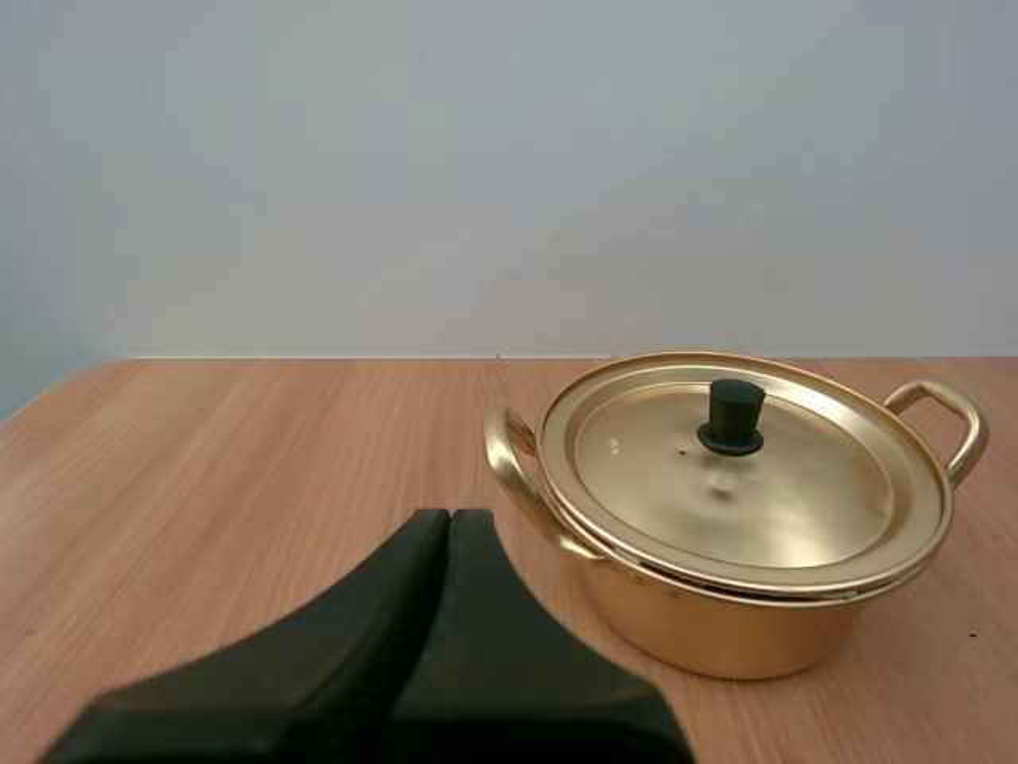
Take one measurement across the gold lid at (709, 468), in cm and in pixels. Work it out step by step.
Physical span ≈ 16.4 cm
Opposite edges: (537, 440), (950, 509)
Span in pixels = √((950 - 537)² + (509 - 440)²) = 419 px
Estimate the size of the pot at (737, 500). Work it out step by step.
Physical span ≈ 15.8 cm
Opposite edges: (502, 486), (939, 544)
Span in pixels = √((939 - 502)² + (544 - 486)²) = 441 px
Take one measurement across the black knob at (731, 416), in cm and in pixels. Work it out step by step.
Physical span ≈ 3.2 cm
Opposite edges: (729, 454), (733, 379)
Span in pixels = √((733 - 729)² + (454 - 379)²) = 75 px
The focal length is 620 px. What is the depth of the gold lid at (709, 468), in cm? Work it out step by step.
Depth = focal length · physical span / span in pixels = 620 · 16.4 / 419 = 24.3 cm
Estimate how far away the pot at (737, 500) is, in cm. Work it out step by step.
Depth = focal length · physical span / span in pixels = 620 · 15.8 / 441 = 22.2 cm
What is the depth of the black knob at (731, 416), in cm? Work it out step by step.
Depth = focal length · physical span / span in pixels = 620 · 3.2 / 75 = 26.5 cm
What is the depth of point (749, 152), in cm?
43.0
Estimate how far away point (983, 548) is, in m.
0.316
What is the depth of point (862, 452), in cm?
27.5
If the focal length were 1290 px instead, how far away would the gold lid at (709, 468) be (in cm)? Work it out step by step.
Depth = focal length · physical span / span in pixels = 1290 · 16.4 / 419 = 50.5 cm
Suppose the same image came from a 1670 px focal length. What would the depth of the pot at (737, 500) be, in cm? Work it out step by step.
Depth = focal length · physical span / span in pixels = 1670 · 15.8 / 441 = 59.8 cm
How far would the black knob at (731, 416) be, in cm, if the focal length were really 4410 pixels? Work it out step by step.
Depth = focal length · physical span / span in pixels = 4410 · 3.2 / 75 = 188.2 cm
